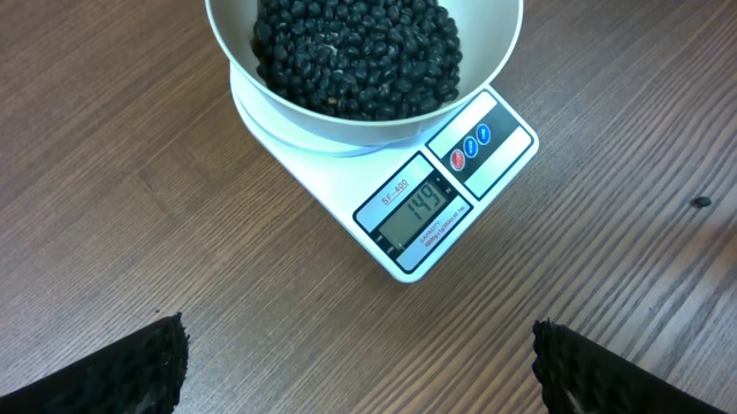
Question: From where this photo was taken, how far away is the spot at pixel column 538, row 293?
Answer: 26.8 centimetres

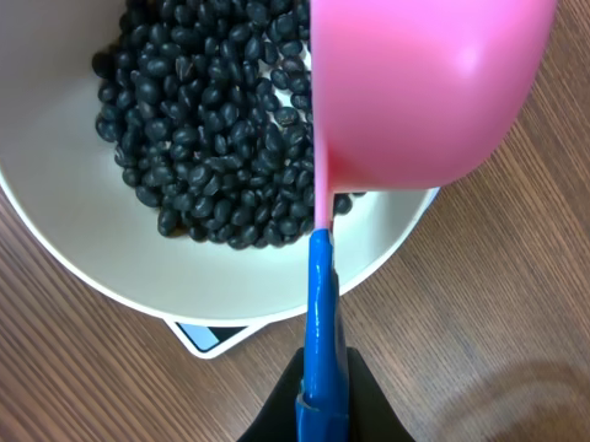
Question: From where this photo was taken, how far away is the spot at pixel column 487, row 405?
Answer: 25.4 centimetres

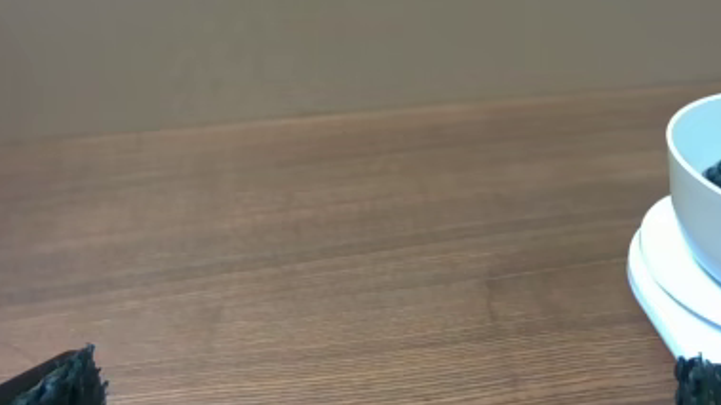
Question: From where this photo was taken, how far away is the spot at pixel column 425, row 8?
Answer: 57.5 centimetres

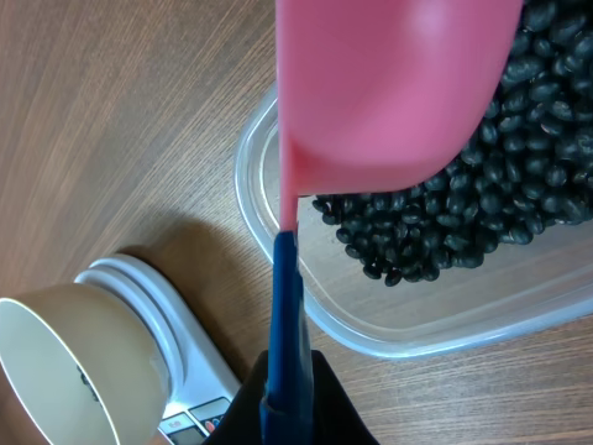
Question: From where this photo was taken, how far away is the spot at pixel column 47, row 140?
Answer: 37.7 centimetres

